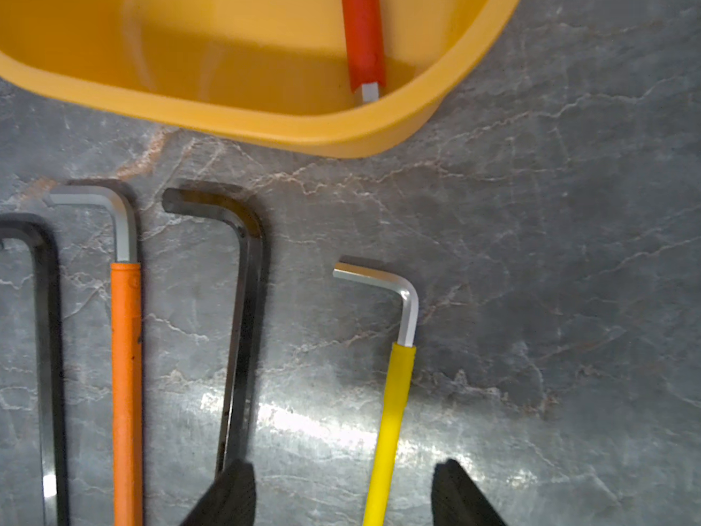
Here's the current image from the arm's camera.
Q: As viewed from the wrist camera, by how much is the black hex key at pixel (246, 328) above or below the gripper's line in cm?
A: up 0.5 centimetres
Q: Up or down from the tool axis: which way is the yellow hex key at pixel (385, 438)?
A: down
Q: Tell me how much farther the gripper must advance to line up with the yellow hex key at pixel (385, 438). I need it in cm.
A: 4.1 centimetres
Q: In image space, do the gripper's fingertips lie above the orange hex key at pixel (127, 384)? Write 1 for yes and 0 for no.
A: 0
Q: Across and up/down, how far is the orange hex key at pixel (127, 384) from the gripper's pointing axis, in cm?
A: left 9.4 centimetres / down 2.2 centimetres
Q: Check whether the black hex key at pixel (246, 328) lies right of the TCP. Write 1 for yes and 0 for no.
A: 0
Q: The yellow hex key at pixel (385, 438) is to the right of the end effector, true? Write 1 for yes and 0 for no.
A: 1
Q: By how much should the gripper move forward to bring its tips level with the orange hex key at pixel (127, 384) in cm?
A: 6.1 centimetres
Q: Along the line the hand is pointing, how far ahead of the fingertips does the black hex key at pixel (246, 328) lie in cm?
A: 6.3 centimetres
